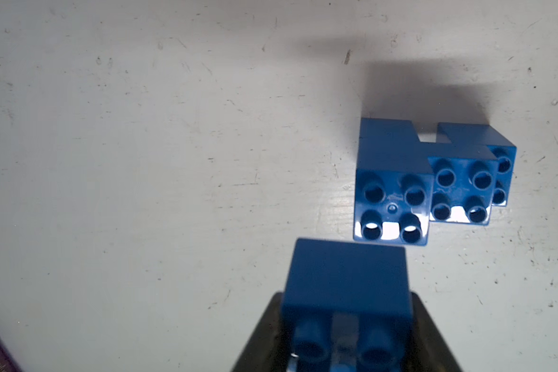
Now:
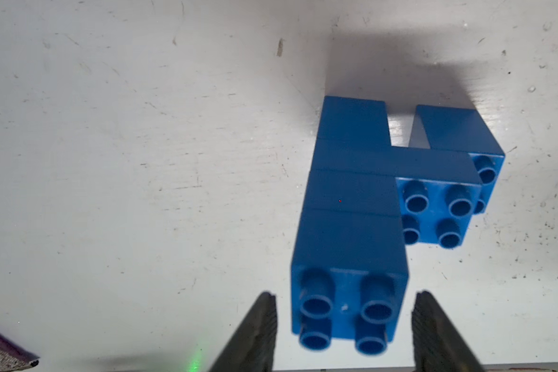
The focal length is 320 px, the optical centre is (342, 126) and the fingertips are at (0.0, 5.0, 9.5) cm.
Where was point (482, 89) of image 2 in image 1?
[513, 101]
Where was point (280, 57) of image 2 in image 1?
[346, 64]
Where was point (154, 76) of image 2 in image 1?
[240, 77]
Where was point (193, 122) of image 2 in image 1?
[264, 119]
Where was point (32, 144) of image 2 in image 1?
[118, 134]
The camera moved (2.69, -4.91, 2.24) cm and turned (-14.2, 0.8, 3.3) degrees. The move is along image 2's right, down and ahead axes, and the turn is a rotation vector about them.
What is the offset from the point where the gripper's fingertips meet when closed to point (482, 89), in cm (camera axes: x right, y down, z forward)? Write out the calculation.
Match in image 1: (513, 101)
Lens distortion: small
With the camera's turn undone = (513, 101) rotated by (14.2, -0.8, -3.3) degrees = (513, 8)
Shift in y = 8 - 89 = -81 px
Pixels from centre = 8 - 126 = -118 px
Depth = (focal length * move down - pixels from centre * move ahead) / shift = (320 * (-4.91) - (-118) * 2.24) / (-81) = (-1571.2 - (-264.32)) / (-81) = -1306.88 / (-81) = 16.1 cm
Right of the camera ~ 7.1 cm
Down from the camera ~ -1.7 cm
From the fingertips = (right, down, depth) - fingertips = (7.1, -1.7, 16.1) - (0.0, 5.0, 9.5) = (7.1, -6.7, 6.6) cm
Between the fingers? no
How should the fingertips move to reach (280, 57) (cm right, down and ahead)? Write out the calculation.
Match in image 1: (346, 64)
Lens distortion: small
With the camera's turn undone = (346, 64) rotated by (14.2, -0.8, -3.3) degrees = (335, -24)
Shift in y = -24 - 57 = -81 px
Pixels from centre = -24 - 126 = -150 px
Depth = (focal length * move down - pixels from centre * move ahead) / shift = (320 * (-4.91) - (-150) * 2.24) / (-81) = (-1571.2 - (-336)) / (-81) = -1235.2 / (-81) = 15.2 cm
Right of the camera ~ -3.0 cm
Down from the camera ~ -3.1 cm
From the fingertips = (right, down, depth) - fingertips = (-3.0, -3.1, 15.2) - (0.0, 5.0, 9.5) = (-3.0, -8.1, 5.7) cm
Between the fingers? no
